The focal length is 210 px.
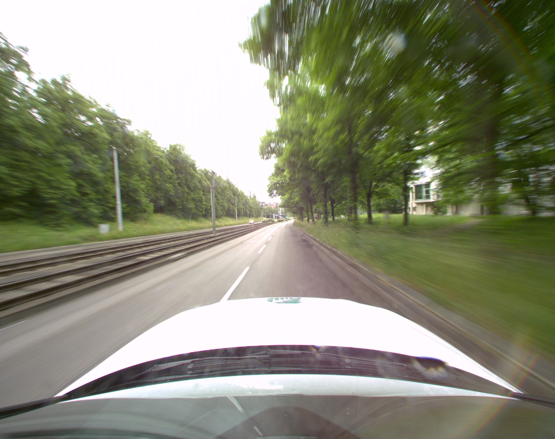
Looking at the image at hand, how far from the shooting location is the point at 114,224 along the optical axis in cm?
2606

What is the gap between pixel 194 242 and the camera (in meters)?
15.4

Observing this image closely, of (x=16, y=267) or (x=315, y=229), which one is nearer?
(x=16, y=267)

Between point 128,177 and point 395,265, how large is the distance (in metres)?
36.8

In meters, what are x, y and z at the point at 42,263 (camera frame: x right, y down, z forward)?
(-9.97, 1.87, 8.66)

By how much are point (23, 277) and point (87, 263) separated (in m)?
1.90

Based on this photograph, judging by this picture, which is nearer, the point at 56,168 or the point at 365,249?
the point at 365,249

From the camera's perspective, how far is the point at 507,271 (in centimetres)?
339

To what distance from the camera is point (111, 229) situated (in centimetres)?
2452

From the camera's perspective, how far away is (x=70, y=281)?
19.2ft

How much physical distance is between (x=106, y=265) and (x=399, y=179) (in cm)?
2550

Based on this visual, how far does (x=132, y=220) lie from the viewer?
1205 inches

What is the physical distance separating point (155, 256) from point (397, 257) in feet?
33.1

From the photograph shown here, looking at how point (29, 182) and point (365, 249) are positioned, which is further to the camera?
point (29, 182)

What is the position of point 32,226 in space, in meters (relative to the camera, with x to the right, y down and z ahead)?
(-21.50, 0.68, 17.94)

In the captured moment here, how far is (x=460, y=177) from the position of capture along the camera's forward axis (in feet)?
55.2

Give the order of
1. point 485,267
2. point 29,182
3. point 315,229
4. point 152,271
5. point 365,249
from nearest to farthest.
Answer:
point 485,267, point 365,249, point 152,271, point 315,229, point 29,182

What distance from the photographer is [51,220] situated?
61.9 ft

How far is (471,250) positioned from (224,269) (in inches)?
232

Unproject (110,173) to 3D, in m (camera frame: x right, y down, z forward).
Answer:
(-21.39, -5.50, 25.95)

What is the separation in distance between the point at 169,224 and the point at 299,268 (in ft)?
120

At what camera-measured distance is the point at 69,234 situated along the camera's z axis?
1889 centimetres

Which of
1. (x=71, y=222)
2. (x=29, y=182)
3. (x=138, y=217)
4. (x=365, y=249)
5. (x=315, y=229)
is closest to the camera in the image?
(x=365, y=249)
